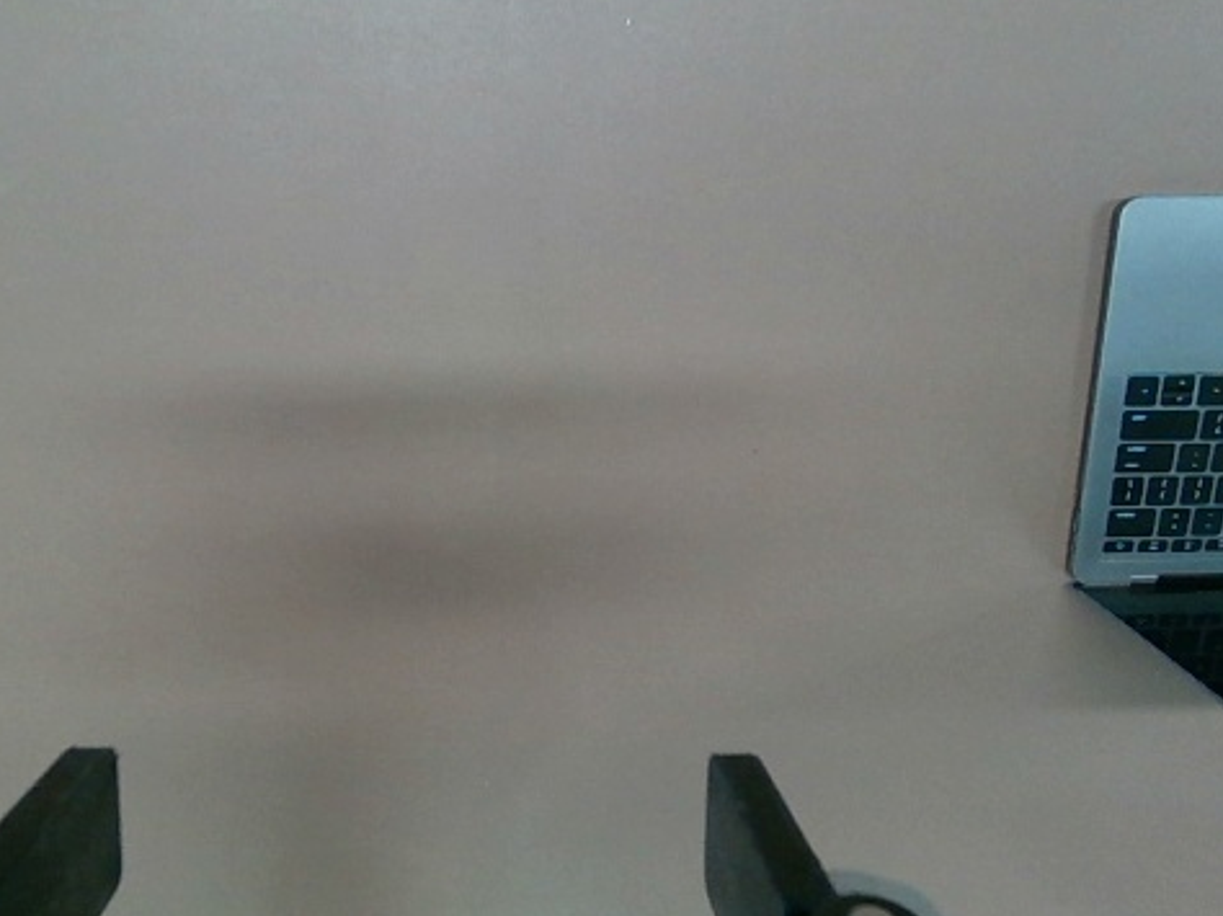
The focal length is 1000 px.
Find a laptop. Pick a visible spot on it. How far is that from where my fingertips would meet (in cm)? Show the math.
Where the fingertips would meet: at (417, 773), depth: about 16.4 cm
Laptop: at (1185, 514), depth: about 53.8 cm
Ahead = object depth - fingertip depth = 53.8 - 16.4 = 37.4 cm
Right of the fingertips: about 39.4 cm
Down from the fingertips: about 0.2 cm
Total distance = sqrt(ahead^2 + right^2 + down^2) = sqrt(37.4^2 + 39.4^2 + 0.2^2) = 54.3 cm
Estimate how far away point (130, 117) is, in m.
0.485
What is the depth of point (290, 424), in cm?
52.2
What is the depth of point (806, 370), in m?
0.520
